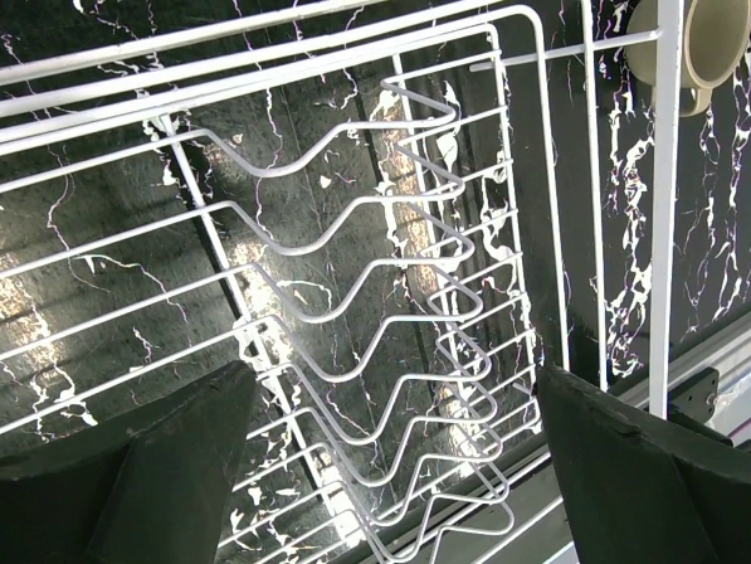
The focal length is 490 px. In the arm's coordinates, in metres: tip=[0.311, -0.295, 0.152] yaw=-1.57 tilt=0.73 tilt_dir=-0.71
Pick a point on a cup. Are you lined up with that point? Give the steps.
Cup: pixel (717, 25)
Where the gripper would land if it went straight down: (270, 267)
Offset right in the picture ≈ 0.293 m
Offset up in the picture ≈ 0.140 m
Picture right, in the arm's axes = (cos(yaw), sin(yaw)) = (cos(-1.57), sin(-1.57)) = (0.001, -1.000)
Picture up, in the arm's axes = (-sin(yaw), cos(yaw)) = (1.000, 0.001)
Move = offset right · picture right + offset up · picture up = 0.293 · (0.001, -1.000) + 0.140 · (1.000, 0.001) = (0.140, -0.293) m
Target = tip + move = (0.311, -0.295) + (0.140, -0.293) = (0.451, -0.588) m
Distance to move = √(0.140² + (-0.293)²) = 0.325 m
Lined up (within 0.02 m)? 0.325 ≥ 0.02, so no
